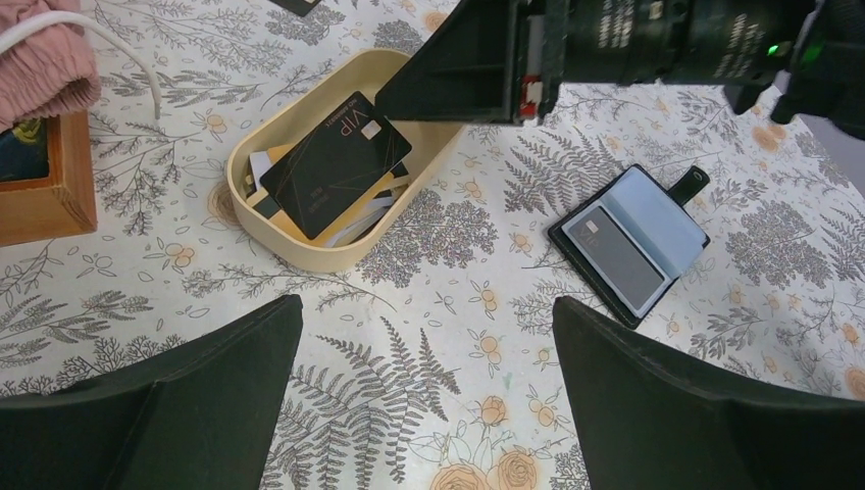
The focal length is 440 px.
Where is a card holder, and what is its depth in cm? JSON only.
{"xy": [628, 239], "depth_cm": 37.9}
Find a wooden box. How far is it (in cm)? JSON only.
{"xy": [46, 204], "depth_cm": 22.6}
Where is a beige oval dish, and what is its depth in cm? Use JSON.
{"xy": [367, 70], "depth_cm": 35.3}
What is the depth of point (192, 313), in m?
0.257
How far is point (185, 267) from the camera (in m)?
0.267
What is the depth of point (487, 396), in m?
0.289
